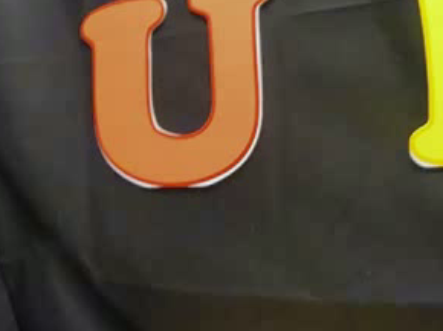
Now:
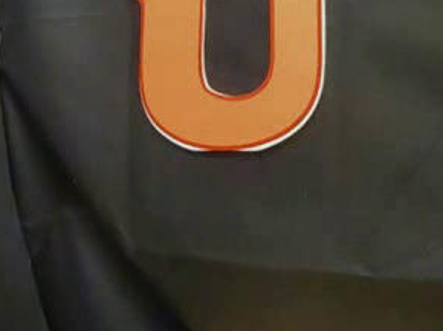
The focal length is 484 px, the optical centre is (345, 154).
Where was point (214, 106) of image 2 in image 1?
[164, 144]
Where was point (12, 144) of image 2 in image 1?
out of view
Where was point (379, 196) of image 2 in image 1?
[320, 224]
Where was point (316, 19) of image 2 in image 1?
[252, 57]
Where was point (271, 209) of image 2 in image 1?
[222, 239]
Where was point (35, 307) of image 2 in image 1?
out of view
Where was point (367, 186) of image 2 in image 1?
[308, 215]
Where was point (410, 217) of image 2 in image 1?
[350, 243]
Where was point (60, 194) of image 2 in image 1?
[30, 230]
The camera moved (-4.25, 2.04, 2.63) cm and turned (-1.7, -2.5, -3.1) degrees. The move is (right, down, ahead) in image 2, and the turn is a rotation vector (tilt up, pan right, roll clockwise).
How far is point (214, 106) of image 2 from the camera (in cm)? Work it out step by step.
Match in image 1: (164, 144)
Lens distortion: too large to triangulate
Depth by eye ≈ 52.5 cm
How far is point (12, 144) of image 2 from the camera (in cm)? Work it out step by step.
Match in image 1: out of view, so can't triangulate
Depth by eye ≈ 56.6 cm
